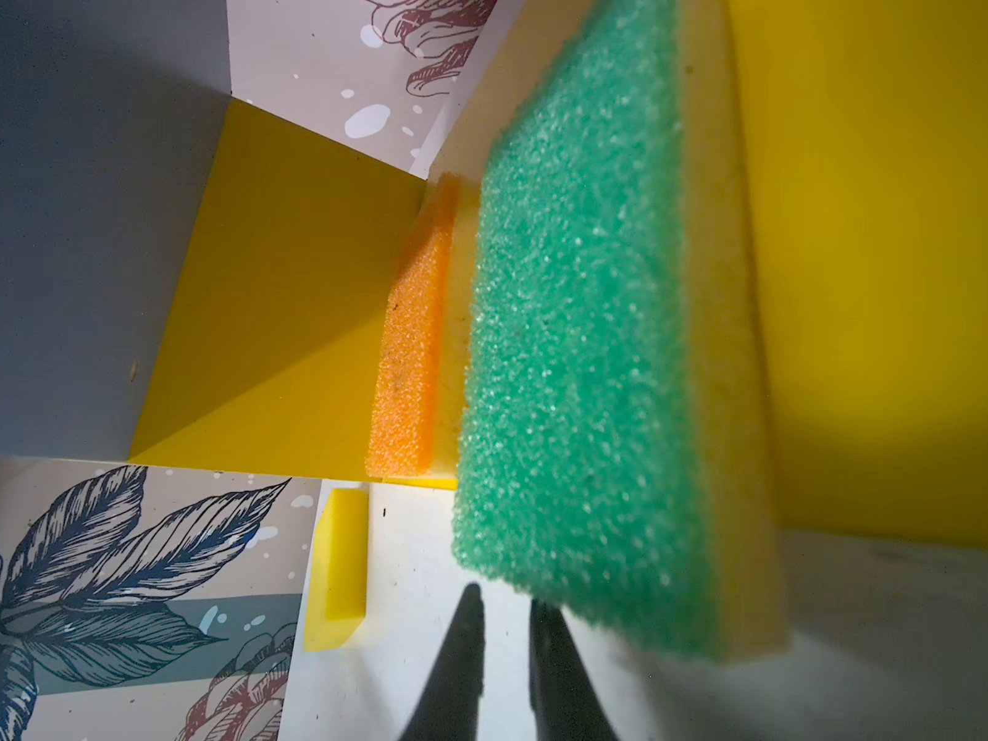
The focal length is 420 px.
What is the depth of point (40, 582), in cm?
45.9
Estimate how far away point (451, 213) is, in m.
0.170
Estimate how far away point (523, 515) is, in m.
0.085
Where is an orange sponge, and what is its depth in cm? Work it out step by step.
Location: (427, 317)
Edge pixels: (410, 478), (439, 179)
Apparent size = sqrt((439 - 410)^2 + (478 - 179)^2) = 300 px
Physical size ≈ 11.9 cm
Depth = focal length * physical size / apparent size = 420 * 11.9 / 300 = 16.7 cm
